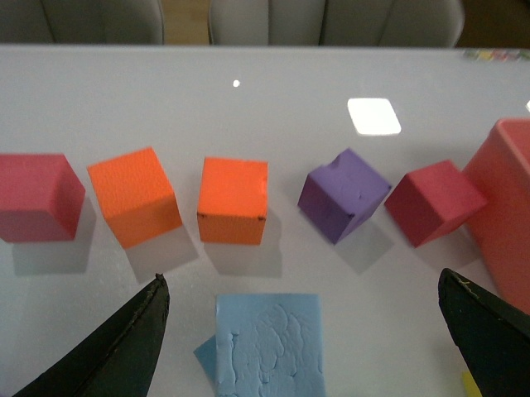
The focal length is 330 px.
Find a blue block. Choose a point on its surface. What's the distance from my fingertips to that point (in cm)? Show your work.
Where the fingertips would meet: at (293, 272), depth ≈ 10.2 cm
Blue block: at (269, 332), depth ≈ 17.4 cm
Forward = object depth − fingertip depth = 17.4 − 10.2 = 7.2 cm
Right of the fingertips ≈ -0.6 cm
Down from the fingertips ≈ 4.7 cm
Distance = √(forward² + right² + down²) = √(7.2² + (-0.6)² + 4.7²) = 8.6 cm
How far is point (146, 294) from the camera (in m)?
0.09
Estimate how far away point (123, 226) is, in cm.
28.3
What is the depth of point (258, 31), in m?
0.65
